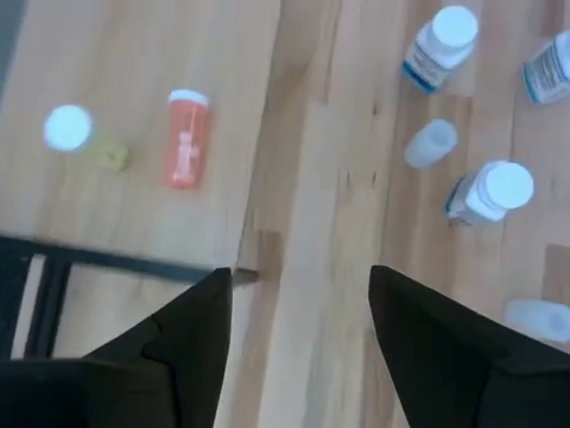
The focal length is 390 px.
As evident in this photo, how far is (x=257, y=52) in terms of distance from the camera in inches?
11.07

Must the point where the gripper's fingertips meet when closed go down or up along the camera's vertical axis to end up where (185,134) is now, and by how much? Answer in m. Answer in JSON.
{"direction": "up", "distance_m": 0.075}

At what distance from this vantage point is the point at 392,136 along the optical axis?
0.42 m

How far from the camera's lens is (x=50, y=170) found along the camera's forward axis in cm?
26.8

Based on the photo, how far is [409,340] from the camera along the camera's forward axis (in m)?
0.08

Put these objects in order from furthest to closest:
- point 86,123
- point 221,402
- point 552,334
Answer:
point 221,402, point 552,334, point 86,123

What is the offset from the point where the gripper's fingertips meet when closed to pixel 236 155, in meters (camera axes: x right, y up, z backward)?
(-0.038, 0.062, -0.161)

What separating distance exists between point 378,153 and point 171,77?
235 millimetres

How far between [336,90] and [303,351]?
0.28 metres

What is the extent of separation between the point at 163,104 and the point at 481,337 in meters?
0.26

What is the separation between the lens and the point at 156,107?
0.28 meters

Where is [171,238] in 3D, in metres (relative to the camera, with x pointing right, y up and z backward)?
(-0.079, -0.017, -0.262)

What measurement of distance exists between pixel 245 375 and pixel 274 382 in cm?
3.1

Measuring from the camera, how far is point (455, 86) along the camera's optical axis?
431mm

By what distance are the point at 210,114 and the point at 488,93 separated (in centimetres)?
32.1

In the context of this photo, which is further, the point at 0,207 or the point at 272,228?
the point at 272,228

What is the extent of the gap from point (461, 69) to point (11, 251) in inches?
17.95

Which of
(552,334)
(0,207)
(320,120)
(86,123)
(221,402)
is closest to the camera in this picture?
(86,123)

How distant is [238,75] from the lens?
0.915 feet

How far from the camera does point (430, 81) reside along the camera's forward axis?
40.7 centimetres

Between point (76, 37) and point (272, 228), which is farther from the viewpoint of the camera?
point (272, 228)

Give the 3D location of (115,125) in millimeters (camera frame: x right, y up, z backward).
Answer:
(-123, 64, -273)

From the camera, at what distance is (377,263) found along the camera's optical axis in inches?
15.95

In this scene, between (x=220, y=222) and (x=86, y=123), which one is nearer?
(x=86, y=123)

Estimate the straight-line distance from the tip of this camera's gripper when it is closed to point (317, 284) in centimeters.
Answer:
29.9

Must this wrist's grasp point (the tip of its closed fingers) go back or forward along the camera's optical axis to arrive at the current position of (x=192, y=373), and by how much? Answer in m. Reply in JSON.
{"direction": "back", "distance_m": 0.042}

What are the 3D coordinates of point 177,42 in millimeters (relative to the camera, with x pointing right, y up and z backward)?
(-80, 127, -282)
